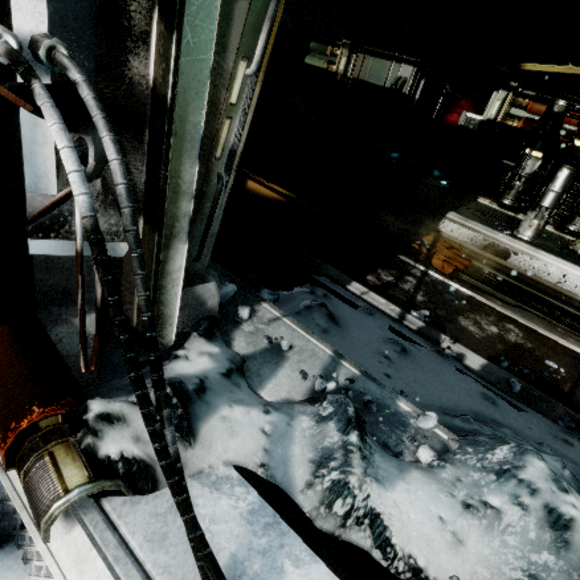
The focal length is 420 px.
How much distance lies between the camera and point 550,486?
181 centimetres

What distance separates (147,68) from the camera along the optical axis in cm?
182

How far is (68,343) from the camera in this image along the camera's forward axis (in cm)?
206

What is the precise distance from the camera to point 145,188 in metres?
2.00

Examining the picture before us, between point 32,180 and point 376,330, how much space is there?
314 cm

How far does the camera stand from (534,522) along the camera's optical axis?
1704mm

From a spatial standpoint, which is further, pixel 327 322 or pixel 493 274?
pixel 493 274

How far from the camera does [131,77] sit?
193cm

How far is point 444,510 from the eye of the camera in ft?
5.80

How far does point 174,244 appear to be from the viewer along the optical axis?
6.69ft

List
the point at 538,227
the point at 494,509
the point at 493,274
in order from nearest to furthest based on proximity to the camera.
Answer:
the point at 494,509 < the point at 493,274 < the point at 538,227

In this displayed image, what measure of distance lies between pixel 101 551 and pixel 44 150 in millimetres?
1424

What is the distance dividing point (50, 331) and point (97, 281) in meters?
1.01

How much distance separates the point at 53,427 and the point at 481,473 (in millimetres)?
1892

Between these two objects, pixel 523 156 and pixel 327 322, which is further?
pixel 523 156

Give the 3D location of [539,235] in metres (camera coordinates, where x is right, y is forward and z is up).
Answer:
(4.00, 7.11, 0.83)

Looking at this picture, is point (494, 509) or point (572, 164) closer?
point (494, 509)

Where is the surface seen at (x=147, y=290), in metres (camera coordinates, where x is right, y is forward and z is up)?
(-0.45, 1.33, -0.01)

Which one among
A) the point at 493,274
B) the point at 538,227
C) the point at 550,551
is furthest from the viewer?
the point at 538,227

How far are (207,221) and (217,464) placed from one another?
1181 millimetres

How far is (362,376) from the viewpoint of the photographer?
2626 millimetres

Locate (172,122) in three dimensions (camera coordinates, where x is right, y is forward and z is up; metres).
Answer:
(-0.47, 1.76, 0.65)

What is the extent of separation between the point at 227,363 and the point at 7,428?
1072 millimetres
